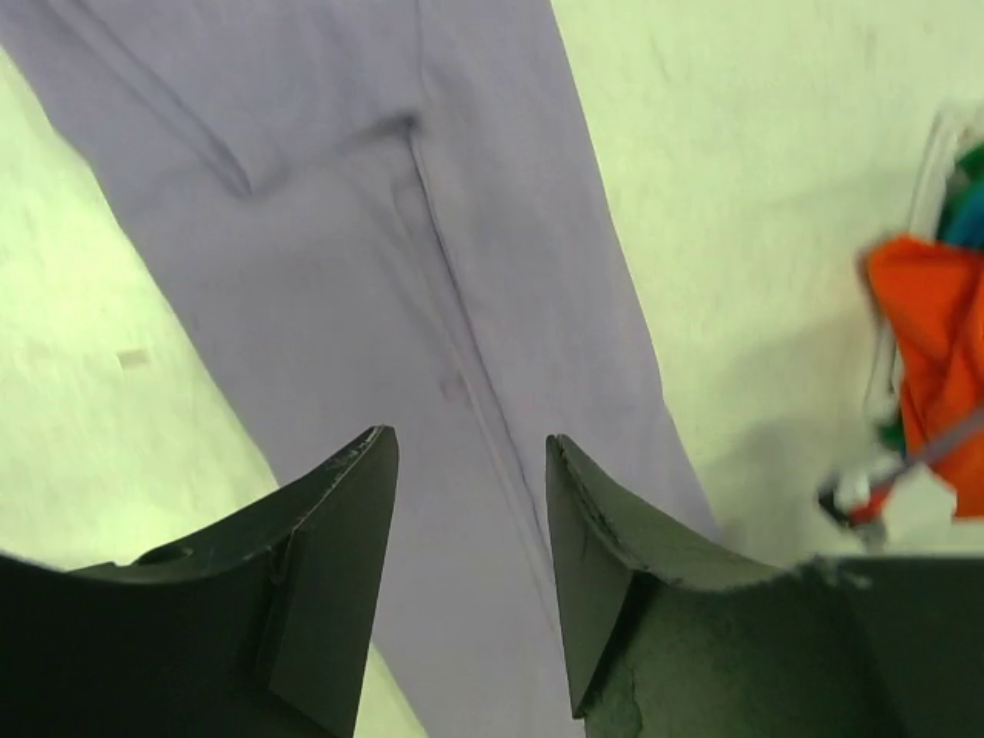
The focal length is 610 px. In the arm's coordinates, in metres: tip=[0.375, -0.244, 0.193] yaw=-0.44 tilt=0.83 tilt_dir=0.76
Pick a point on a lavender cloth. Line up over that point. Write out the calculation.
Lavender cloth: at (354, 188)
Where the gripper would land: (355, 362)
Error right in the picture ≈ 0.000 m
Error up in the picture ≈ 0.086 m
Picture right, in the arm's axes = (cos(yaw), sin(yaw)) = (cos(-0.44), sin(-0.44)) = (0.905, -0.426)
Picture up, in the arm's axes = (-sin(yaw), cos(yaw)) = (0.426, 0.905)
Move = error right × picture right + error up × picture up = 0.000 × (0.905, -0.426) + 0.086 × (0.426, 0.905) = (0.037, 0.078) m
Target = tip + move = (0.375, -0.244) + (0.037, 0.078) = (0.412, -0.166) m
Length of the move = √(0.037² + 0.078²) = 0.086 m
Lined up before moving (within 0.02 m)? 0.086 ≥ 0.02, so no
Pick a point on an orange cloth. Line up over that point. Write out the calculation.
Orange cloth: at (927, 285)
Where the gripper would land: (355, 362)
Error right in the picture ≈ 0.367 m
Error up in the picture ≈ 0.045 m
Picture right, in the arm's axes = (cos(yaw), sin(yaw)) = (cos(-0.44), sin(-0.44)) = (0.905, -0.426)
Picture up, in the arm's axes = (-sin(yaw), cos(yaw)) = (0.426, 0.905)
Move = error right × picture right + error up × picture up = 0.367 × (0.905, -0.426) + 0.045 × (0.426, 0.905) = (0.351, -0.116) m
Target = tip + move = (0.375, -0.244) + (0.351, -0.116) = (0.726, -0.360) m
Length of the move = √(0.351² + (-0.116)²) = 0.370 m
Lined up before moving (within 0.02 m)? 0.370 ≥ 0.02, so no
